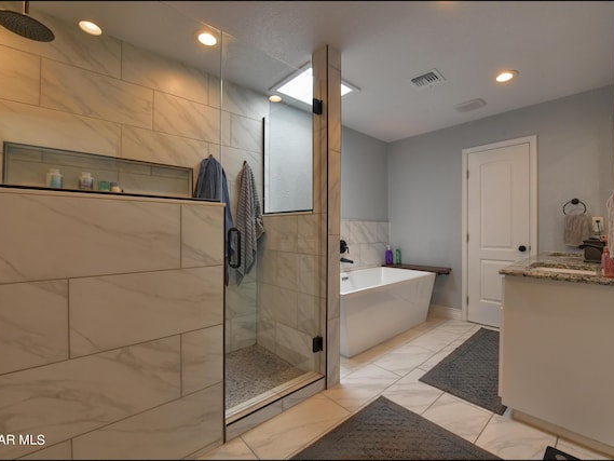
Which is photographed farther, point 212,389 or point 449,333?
point 449,333

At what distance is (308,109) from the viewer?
2004 mm

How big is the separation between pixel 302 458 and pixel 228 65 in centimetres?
232

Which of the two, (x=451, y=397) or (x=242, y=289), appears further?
(x=242, y=289)

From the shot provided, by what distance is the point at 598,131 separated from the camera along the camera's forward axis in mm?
2354

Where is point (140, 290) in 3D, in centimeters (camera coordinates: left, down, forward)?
(68, 25, 111)

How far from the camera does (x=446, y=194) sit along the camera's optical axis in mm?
3386

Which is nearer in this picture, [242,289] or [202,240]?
[202,240]

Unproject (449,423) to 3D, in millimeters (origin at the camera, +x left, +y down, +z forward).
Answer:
(-816, 1103, 1481)

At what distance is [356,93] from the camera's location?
2492 mm

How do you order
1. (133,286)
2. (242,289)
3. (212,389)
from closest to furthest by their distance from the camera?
(133,286) → (212,389) → (242,289)

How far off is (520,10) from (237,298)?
237 centimetres

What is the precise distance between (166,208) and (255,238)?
1214 millimetres

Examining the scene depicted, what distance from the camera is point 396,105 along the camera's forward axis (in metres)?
2.70

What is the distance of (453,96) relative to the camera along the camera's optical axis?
8.00ft

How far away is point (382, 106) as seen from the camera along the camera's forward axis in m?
2.74

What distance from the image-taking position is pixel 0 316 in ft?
2.90

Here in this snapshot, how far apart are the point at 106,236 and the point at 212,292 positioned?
49 centimetres

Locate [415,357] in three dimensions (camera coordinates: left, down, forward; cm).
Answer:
(-97, 113, 231)

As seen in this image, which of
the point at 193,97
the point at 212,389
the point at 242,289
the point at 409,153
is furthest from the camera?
the point at 409,153

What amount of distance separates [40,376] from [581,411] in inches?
94.8

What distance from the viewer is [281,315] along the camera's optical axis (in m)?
2.20

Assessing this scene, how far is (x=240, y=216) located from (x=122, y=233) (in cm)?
127
